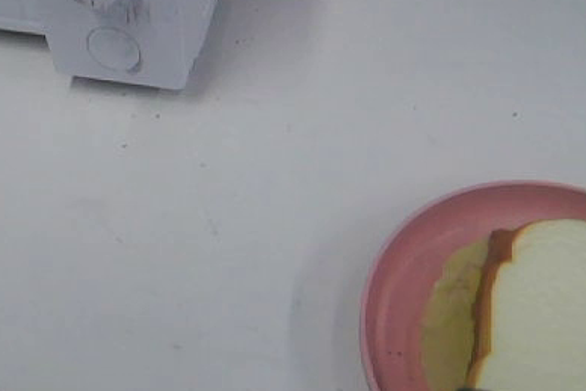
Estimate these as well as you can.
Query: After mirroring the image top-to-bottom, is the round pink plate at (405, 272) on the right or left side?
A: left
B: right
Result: B
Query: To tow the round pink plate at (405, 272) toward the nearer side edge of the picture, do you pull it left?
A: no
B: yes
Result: A
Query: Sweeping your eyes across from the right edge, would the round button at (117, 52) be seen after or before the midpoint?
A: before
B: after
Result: B
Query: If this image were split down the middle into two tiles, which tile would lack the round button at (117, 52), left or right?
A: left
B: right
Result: B
